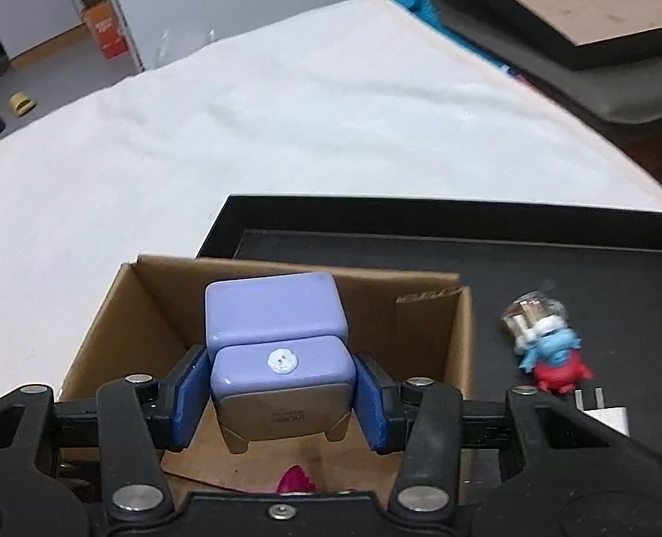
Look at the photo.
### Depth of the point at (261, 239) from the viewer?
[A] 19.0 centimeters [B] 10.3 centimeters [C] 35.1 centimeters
C

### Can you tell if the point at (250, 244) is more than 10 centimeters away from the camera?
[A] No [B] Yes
B

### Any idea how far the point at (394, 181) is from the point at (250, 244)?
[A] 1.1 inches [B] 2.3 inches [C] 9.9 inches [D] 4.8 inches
D

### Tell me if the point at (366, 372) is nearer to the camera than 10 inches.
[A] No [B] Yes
B

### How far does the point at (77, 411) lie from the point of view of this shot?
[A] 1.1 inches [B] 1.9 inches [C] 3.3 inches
C

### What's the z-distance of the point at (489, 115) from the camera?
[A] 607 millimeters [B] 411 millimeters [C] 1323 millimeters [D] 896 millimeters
B

